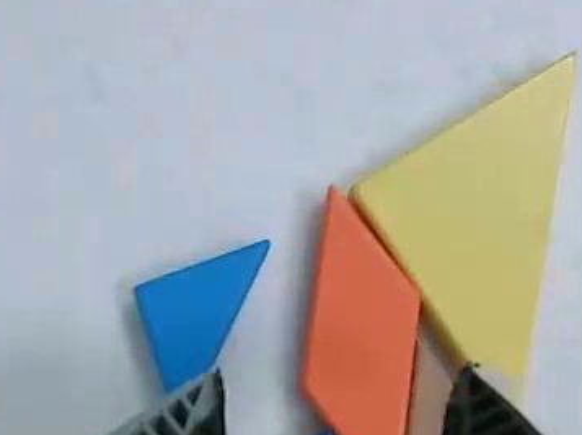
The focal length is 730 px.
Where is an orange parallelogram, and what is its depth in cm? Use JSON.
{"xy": [364, 342], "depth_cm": 16.7}
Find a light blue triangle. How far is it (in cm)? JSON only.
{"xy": [194, 308], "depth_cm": 16.8}
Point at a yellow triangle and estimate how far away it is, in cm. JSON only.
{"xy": [480, 212], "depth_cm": 17.3}
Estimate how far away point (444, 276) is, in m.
0.17
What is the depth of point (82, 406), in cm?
17.2
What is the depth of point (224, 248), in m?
0.18
